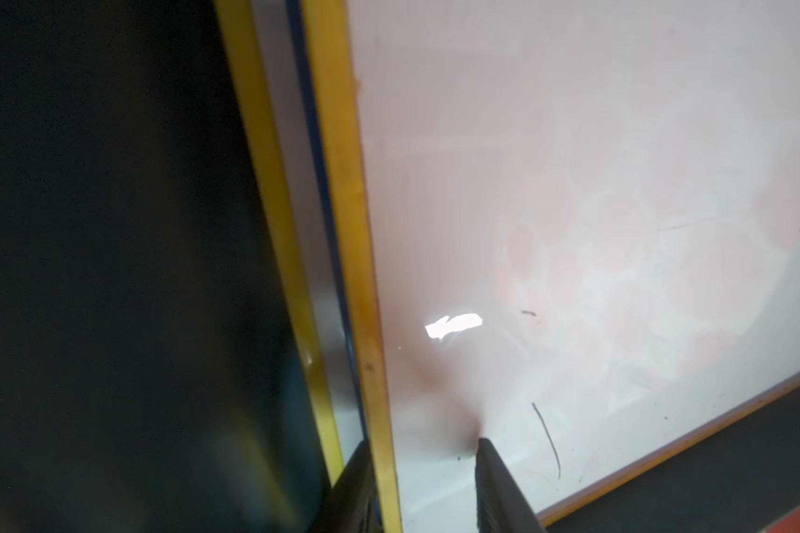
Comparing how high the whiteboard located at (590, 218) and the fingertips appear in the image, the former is higher.
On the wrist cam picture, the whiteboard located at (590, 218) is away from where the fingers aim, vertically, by 66 millimetres up.
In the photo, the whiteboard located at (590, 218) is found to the right of the gripper.
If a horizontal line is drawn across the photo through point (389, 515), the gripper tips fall above it.
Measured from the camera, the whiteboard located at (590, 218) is 74 millimetres away.
